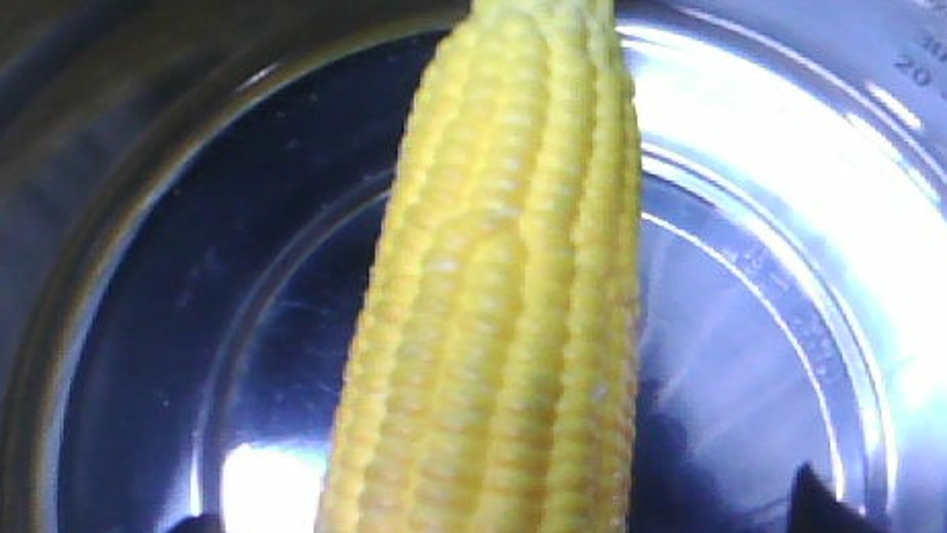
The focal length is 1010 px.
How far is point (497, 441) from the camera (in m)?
0.124
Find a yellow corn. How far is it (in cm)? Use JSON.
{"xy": [499, 392], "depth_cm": 12.6}
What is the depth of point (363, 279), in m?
0.200
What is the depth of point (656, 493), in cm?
18.7
